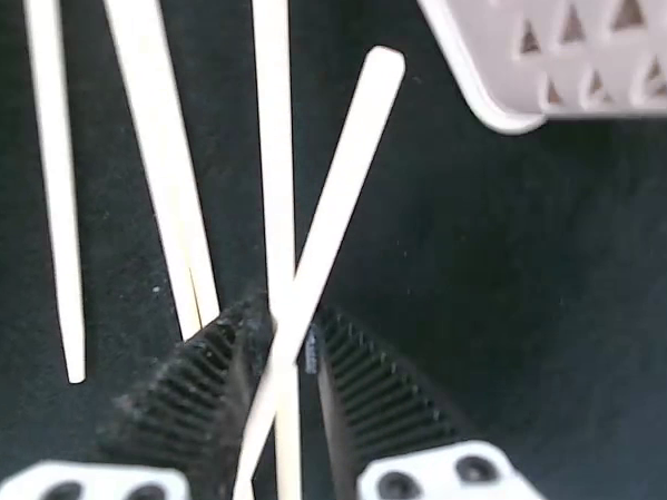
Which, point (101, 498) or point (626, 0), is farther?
point (626, 0)

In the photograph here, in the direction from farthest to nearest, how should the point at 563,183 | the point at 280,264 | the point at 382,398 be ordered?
the point at 563,183, the point at 280,264, the point at 382,398

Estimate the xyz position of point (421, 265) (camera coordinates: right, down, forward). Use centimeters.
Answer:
(3.0, 0.5, 17.2)

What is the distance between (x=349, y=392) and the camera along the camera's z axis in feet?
0.330

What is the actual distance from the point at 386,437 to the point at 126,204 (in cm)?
10.0

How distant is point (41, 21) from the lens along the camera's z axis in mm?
130

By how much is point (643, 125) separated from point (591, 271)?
55mm

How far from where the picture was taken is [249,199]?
0.503ft

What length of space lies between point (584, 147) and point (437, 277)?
0.068 m

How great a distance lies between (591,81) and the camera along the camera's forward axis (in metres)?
0.121

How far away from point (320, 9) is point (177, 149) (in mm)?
58

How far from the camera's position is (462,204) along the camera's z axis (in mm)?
171

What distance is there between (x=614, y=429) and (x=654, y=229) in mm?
82

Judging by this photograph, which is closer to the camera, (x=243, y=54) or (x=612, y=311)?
(x=243, y=54)

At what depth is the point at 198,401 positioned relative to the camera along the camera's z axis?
0.307 feet

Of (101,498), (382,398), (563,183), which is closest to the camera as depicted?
(101,498)

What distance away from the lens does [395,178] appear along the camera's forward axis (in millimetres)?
163

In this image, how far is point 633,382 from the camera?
20.6 centimetres

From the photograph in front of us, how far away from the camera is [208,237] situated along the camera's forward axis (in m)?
0.153

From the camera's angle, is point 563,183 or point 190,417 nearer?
point 190,417

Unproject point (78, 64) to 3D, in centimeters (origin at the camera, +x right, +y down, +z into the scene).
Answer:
(-6.9, -5.0, 13.5)

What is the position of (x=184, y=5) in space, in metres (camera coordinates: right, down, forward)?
(-0.041, -0.067, 0.138)

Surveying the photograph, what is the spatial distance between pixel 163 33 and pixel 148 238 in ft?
0.190
